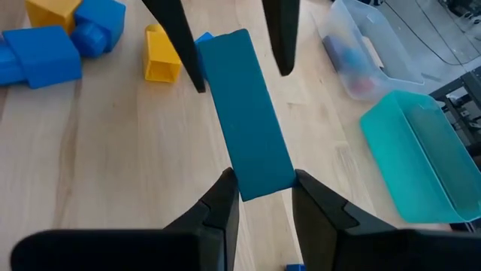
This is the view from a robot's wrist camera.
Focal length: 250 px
### Give me the width of the small blue block at (249, 124), please.
2.3 cm

### Looking at this picture, how long is the small blue block at (249, 124)?
7.0 cm

